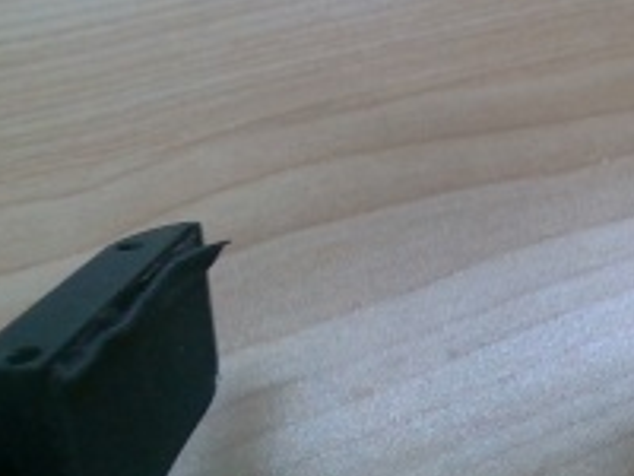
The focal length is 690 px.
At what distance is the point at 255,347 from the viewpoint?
0.388 ft

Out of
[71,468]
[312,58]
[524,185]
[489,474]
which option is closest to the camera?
[71,468]

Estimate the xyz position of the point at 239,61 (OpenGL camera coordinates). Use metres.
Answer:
(-0.016, 0.037, -0.153)

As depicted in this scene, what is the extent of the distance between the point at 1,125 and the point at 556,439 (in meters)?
0.121

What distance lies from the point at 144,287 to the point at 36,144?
7.3 centimetres

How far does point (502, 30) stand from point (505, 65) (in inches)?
0.42

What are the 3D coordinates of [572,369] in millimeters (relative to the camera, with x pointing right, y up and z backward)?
(43, -22, -110)

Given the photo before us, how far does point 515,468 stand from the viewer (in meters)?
0.103

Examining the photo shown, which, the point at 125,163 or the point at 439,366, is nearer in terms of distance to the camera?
the point at 439,366

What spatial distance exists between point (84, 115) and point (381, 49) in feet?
0.205

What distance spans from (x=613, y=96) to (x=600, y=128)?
0.010 metres

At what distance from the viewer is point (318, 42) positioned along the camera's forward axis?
0.155 metres

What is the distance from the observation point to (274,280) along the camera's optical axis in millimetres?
125

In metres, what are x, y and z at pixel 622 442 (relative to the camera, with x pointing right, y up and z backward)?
(0.049, -0.033, -0.103)

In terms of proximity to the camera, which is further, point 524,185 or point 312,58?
point 312,58

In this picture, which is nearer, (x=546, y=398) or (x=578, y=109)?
(x=546, y=398)

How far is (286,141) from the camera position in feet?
0.462

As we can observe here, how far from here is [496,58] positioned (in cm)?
14.8

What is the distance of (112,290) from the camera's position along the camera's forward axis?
0.082m

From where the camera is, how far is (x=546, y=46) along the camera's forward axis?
0.149m

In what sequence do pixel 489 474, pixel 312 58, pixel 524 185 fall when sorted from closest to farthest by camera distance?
pixel 489 474
pixel 524 185
pixel 312 58

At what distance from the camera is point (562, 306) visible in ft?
0.381

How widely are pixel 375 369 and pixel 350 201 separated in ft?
0.112
